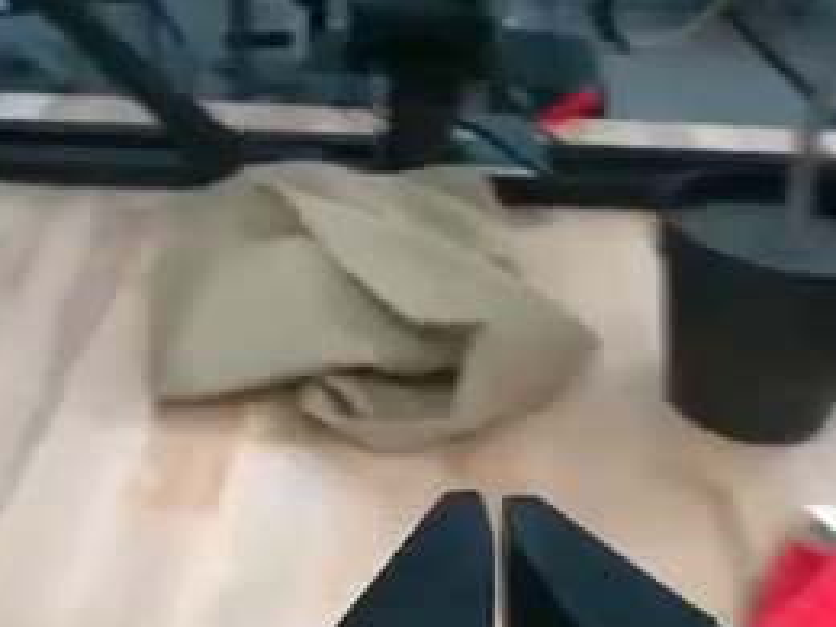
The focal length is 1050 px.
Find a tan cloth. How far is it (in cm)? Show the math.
Position in the image: (342, 294)
Edge pixels: (154, 296), (571, 315)
Span in the image = sqrt((571 - 154)^2 + (315 - 296)^2) = 417 px
Physical span ≈ 21.5 cm
Distance = focal length * physical span / span in the image = 1050 * 21.5 / 417 = 54.1 cm
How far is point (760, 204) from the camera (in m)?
0.516
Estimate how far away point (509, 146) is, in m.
0.725
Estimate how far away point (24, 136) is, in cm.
73.3
